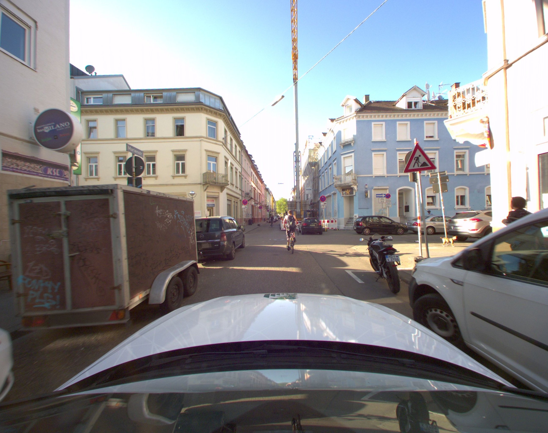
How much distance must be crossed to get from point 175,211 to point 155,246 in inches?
37.8

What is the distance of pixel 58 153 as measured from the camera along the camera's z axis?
553cm

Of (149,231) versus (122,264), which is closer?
(122,264)

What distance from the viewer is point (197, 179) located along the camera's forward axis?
774 inches

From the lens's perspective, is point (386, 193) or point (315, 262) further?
point (386, 193)

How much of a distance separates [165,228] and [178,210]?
0.72 meters

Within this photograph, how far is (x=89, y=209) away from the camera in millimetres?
2609

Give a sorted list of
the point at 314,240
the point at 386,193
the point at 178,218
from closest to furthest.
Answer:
the point at 178,218 → the point at 314,240 → the point at 386,193

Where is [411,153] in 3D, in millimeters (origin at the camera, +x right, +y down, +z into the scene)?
(3537, -1617, 5446)

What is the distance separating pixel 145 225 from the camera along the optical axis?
308 cm

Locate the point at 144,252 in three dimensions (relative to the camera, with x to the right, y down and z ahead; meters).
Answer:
(-1.97, 0.55, 3.03)

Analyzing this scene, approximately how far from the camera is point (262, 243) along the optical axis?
11618 millimetres

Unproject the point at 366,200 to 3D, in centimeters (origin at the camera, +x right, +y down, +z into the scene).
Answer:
(836, -140, 1934)

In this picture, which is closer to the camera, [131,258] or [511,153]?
[131,258]

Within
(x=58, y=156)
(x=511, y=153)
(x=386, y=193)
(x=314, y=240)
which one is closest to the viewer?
(x=511, y=153)

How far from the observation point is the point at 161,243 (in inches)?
138

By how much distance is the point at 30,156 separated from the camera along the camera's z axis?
490 cm

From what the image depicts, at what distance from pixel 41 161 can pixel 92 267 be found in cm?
485

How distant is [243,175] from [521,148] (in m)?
29.8

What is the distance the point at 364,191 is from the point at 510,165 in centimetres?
1433

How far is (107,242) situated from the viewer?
261cm

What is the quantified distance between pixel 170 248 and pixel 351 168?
19748 millimetres

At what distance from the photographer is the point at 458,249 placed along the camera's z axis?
6.13 feet
